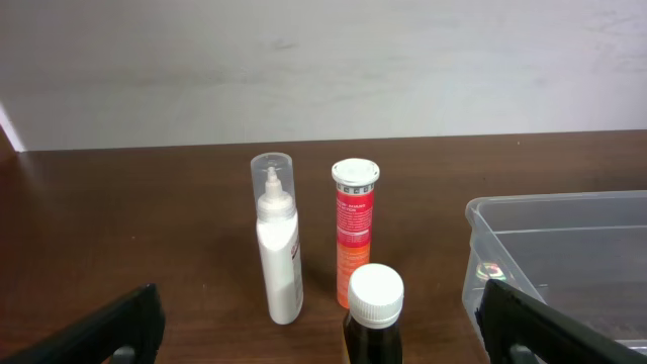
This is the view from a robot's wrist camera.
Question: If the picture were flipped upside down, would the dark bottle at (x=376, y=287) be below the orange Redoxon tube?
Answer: no

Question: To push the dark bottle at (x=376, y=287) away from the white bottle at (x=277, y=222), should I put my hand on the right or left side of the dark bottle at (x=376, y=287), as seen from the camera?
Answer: left

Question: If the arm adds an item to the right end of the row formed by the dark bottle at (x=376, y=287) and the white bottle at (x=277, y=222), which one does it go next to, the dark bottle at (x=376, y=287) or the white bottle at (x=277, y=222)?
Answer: the dark bottle

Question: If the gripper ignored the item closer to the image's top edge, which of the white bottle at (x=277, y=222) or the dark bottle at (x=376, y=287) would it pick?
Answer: the dark bottle

